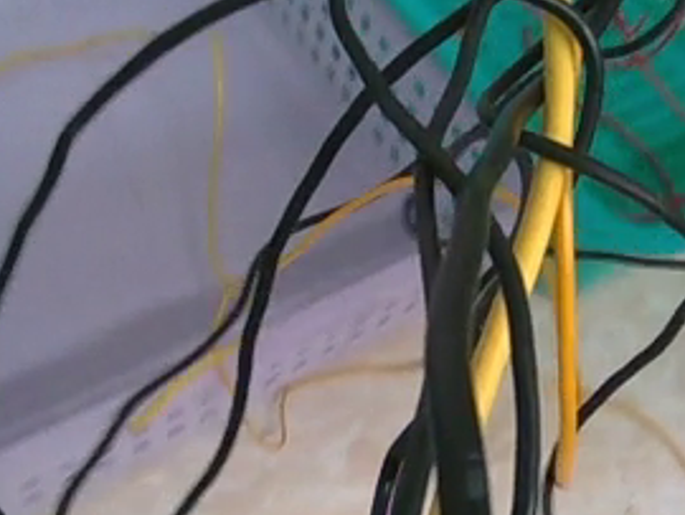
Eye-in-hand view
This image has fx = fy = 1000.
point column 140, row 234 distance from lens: 0.469 meters.
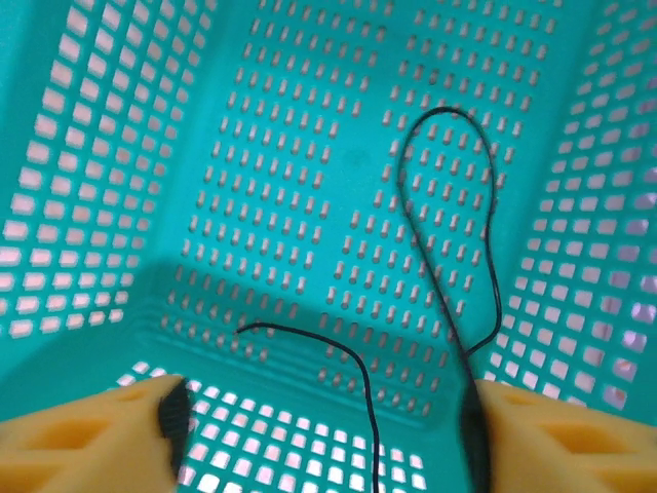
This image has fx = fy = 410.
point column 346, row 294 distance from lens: 0.234 meters.
